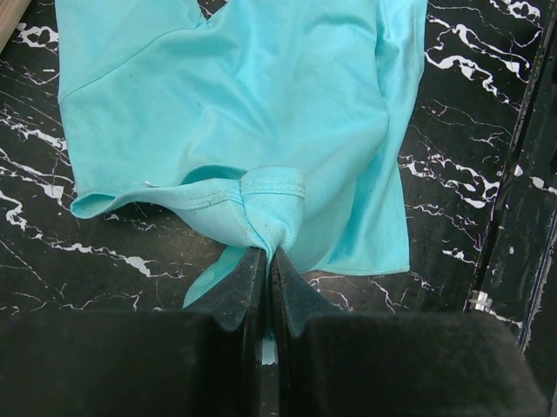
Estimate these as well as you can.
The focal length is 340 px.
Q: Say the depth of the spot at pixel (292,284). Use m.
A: Depth: 0.098 metres.
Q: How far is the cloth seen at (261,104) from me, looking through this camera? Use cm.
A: Depth: 35.6 centimetres.
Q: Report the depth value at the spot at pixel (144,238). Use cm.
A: 33.8 centimetres.
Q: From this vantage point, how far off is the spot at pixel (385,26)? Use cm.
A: Estimated at 37.3 centimetres.
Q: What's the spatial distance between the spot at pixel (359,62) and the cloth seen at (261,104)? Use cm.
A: I'd say 10.8 centimetres.
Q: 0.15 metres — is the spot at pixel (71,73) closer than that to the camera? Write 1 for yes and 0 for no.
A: 0
